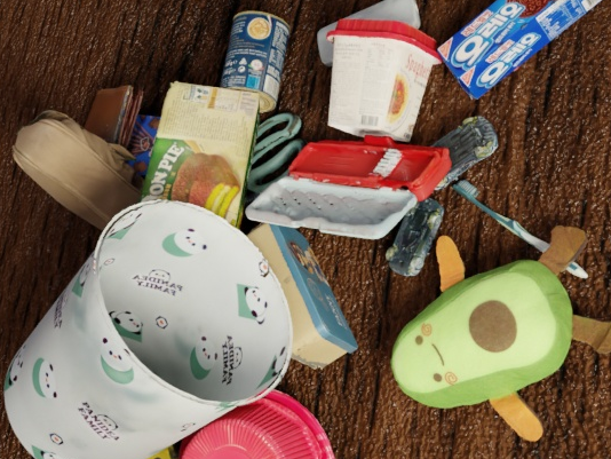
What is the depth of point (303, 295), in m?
1.15
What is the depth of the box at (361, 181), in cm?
116.7
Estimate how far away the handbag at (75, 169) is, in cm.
132.2
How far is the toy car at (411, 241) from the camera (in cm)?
116.2
